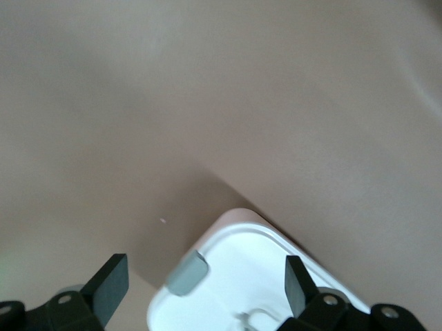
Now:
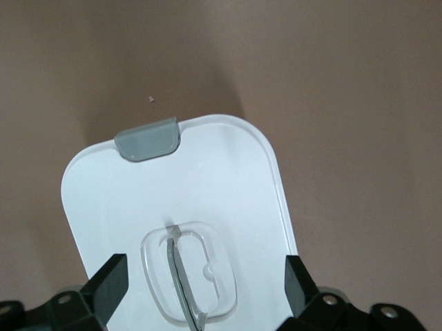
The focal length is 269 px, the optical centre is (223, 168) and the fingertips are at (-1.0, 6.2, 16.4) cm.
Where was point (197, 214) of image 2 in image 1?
[250, 297]
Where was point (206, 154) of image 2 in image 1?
[231, 260]
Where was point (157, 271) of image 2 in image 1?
out of view
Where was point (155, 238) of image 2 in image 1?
[232, 327]
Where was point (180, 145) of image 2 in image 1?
[212, 267]
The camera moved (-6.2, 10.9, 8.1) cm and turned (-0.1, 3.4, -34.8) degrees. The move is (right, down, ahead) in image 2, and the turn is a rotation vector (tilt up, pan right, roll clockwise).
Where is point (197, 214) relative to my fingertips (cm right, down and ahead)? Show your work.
Same point in image 1: (250, 297)
Lens distortion: small
Corrected for the turn = (250, 297) rotated by (0.1, -3.4, 34.8) degrees = (156, 285)
Disparity in y = 285 − 214 = 71 px
Pixels from centre = 285 − 168 = 117 px
Depth = (focal length × move down − pixels from centre × move ahead) / disparity = (269 × 10.9 − 117 × 8.1) / 71 = (2932.1 − 947.7) / 71 = 1984.4 / 71 = 27.9 cm
Right of the camera = (x − centre x) × depth / focal length = (197 − 223) × 27.9 / 269 = -2.7 cm
Down from the camera = (y − centre y) × depth / focal length = (214 − 168) × 27.9 / 269 = 4.8 cm
From the fingertips = (right, down, depth) − fingertips = (-2.7, 4.8, 27.9) − (-1.0, 6.2, 16.4) = (-1.7, -1.4, 11.5) cm
Between the fingers? no
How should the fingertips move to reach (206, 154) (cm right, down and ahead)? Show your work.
Same point in image 1: (231, 260)
Lens distortion: small
Corrected for the turn = (231, 260) rotated by (0.1, -3.4, 34.8) degrees = (162, 243)
Disparity in y = 243 − 154 = 89 px
Pixels from centre = 243 − 168 = 75 px
Depth = (focal length × move down − pixels from centre × move ahead) / disparity = (269 × 10.9 − 75 × 8.1) / 89 = (2932.1 − 607.5) / 89 = 2324.6 / 89 = 26.1 cm
Right of the camera = (x − centre x) × depth / focal length = (206 − 223) × 26.1 / 269 = -1.6 cm
Down from the camera = (y − centre y) × depth / focal length = (154 − 168) × 26.1 / 269 = -1.4 cm
From the fingertips = (right, down, depth) − fingertips = (-1.6, -1.4, 26.1) − (-1.0, 6.2, 16.4) = (-0.6, -7.6, 9.7) cm
Between the fingers? no
